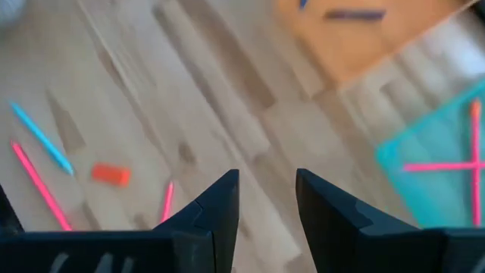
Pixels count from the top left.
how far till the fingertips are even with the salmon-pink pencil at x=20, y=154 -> Approximately 22.6 cm.
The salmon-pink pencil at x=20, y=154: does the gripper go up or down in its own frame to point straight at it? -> You'd move down.
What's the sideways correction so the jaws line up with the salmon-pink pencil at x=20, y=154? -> Probably 34.1 cm to the left.
